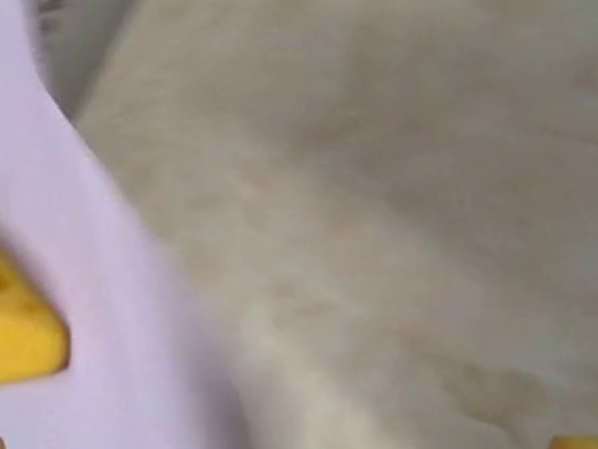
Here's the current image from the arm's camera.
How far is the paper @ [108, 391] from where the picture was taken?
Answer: 22.8 cm.
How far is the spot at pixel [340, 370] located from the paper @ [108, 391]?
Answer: 19.9 cm.
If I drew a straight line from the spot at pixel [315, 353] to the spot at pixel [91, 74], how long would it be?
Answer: 43.1 cm.
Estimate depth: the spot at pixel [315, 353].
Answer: 42.6 cm.
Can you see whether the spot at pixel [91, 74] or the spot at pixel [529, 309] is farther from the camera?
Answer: The spot at pixel [91, 74].
